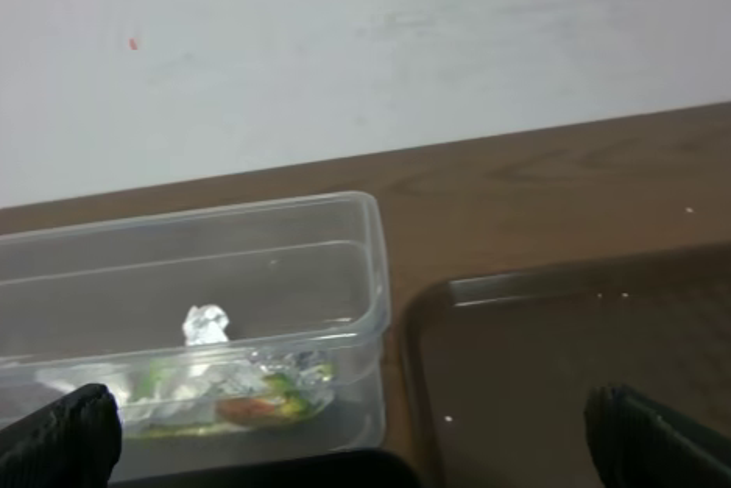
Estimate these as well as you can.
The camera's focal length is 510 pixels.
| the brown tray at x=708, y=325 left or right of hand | right |
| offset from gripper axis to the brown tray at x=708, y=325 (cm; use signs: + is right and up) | 22, -12 |
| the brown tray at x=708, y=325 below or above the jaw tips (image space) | above |
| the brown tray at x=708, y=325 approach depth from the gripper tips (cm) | 19 |
